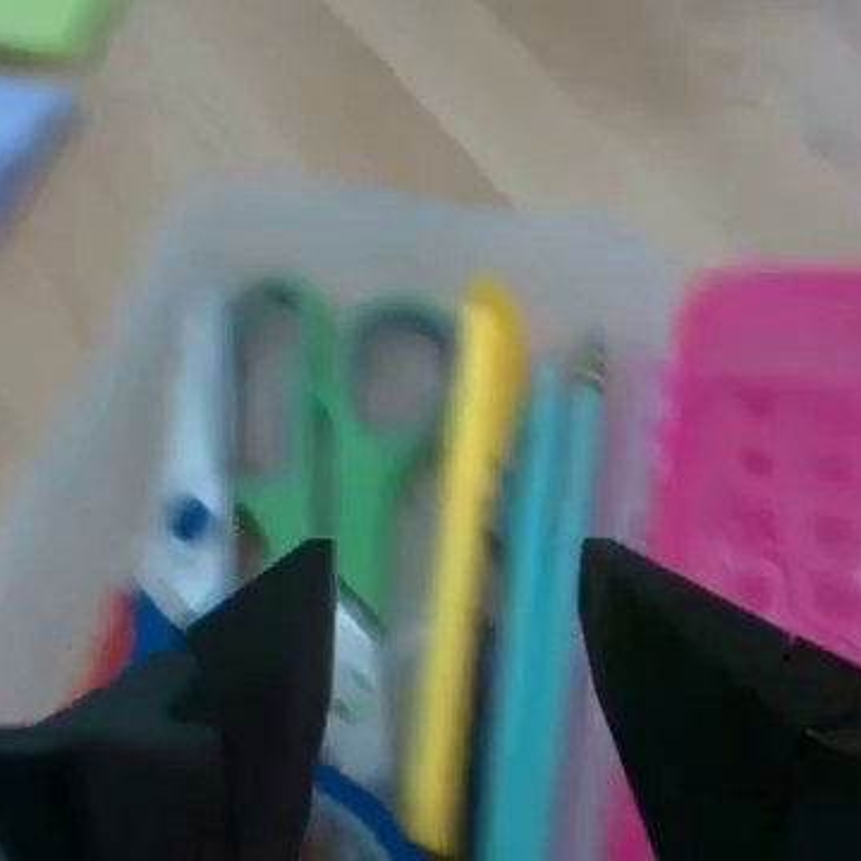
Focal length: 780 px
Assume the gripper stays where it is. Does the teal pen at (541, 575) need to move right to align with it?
nope

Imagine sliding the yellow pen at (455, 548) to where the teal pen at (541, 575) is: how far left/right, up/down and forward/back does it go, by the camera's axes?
right 1.9 cm; down 0.5 cm; back 0.5 cm

